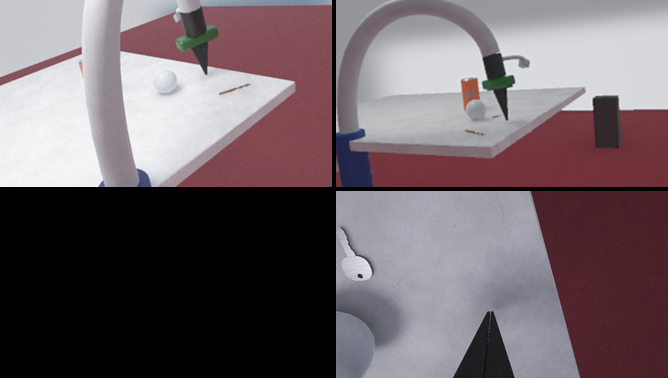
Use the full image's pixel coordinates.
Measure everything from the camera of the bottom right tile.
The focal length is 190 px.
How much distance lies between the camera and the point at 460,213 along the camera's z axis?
141 mm

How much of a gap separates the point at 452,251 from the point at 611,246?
3.970ft

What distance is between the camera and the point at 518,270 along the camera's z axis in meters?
0.17

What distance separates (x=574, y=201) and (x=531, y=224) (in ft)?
3.26

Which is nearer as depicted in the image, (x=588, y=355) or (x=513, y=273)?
(x=513, y=273)

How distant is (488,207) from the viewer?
0.14 meters

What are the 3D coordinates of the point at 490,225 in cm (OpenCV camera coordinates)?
(-0.9, -4.6, 14.7)

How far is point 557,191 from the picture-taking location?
96.2 cm

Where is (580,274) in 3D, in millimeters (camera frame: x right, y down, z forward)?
(490, -64, 1180)

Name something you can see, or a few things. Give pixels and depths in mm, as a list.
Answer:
- key (353, 260): 144 mm

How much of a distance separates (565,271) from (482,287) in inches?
42.32

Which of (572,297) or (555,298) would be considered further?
(572,297)

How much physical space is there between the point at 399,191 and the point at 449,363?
0.17 meters

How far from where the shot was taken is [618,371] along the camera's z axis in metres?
1.63

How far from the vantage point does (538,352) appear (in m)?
0.21

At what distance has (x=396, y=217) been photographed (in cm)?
13.8

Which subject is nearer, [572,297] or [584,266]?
[584,266]

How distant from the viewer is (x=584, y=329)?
1.38 metres
